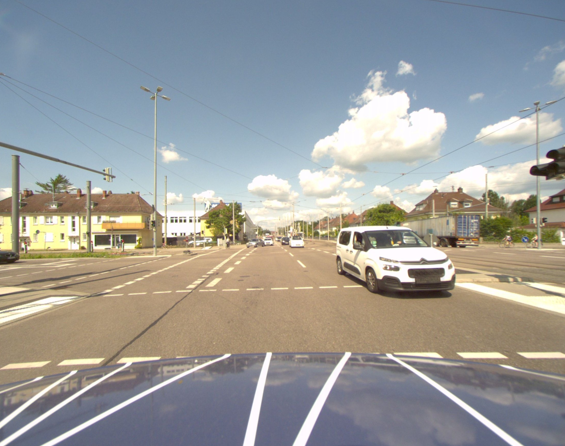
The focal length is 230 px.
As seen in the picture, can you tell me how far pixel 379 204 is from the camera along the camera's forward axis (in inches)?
2426

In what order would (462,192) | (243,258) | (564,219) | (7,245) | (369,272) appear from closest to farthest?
(369,272)
(243,258)
(7,245)
(564,219)
(462,192)

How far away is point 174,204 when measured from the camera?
93.1ft

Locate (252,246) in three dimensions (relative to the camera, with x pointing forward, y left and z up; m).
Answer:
(35.72, 4.75, -3.63)

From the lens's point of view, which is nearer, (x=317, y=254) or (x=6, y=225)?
(x=317, y=254)

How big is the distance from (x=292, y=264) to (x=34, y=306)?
10301mm

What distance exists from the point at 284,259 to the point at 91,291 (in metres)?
10.5

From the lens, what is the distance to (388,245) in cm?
830

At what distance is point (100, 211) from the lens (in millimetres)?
38442

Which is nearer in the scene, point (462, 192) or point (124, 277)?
point (124, 277)

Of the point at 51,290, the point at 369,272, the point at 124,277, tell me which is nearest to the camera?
the point at 369,272

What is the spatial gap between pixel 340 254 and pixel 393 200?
236 ft

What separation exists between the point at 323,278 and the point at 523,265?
34.2ft

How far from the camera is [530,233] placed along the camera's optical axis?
3885 cm

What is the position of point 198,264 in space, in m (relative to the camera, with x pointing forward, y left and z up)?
(14.15, 5.28, -2.60)

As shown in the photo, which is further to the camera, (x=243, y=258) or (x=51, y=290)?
(x=243, y=258)

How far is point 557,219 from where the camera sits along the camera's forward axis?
44.2m

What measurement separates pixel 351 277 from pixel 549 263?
39.5ft

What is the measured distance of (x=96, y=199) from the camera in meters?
41.0

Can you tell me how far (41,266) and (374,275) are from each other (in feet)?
66.3

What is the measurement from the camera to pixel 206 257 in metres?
18.7

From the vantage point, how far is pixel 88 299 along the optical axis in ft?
22.1

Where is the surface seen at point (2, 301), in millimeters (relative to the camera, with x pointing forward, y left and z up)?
(6352, 8312, -2320)
